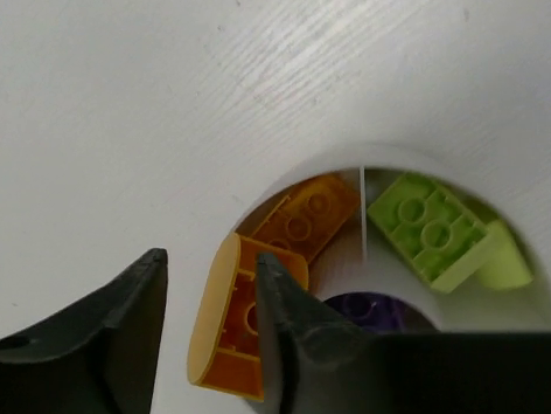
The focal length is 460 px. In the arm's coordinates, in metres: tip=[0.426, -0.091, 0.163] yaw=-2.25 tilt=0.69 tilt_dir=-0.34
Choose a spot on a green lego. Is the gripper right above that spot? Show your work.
Green lego: pixel (441, 239)
Going straight down, the gripper lands at: (250, 216)
Offset right in the picture ≈ 0.080 m
Offset up in the picture ≈ -0.006 m
Picture right, in the arm's axes = (cos(yaw), sin(yaw)) = (cos(-2.25), sin(-2.25)) = (-0.628, -0.778)
Picture up, in the arm's axes = (-sin(yaw), cos(yaw)) = (0.778, -0.628)
Move = offset right × picture right + offset up × picture up = 0.080 × (-0.628, -0.778) + (-0.006) × (0.778, -0.628) = (-0.055, -0.058) m
Target = tip + move = (0.426, -0.091) + (-0.055, -0.058) = (0.371, -0.149) m
Distance to move = √((-0.055)² + (-0.058)²) = 0.080 m
Lined up (within 0.02 m)? 0.080 ≥ 0.02, so no
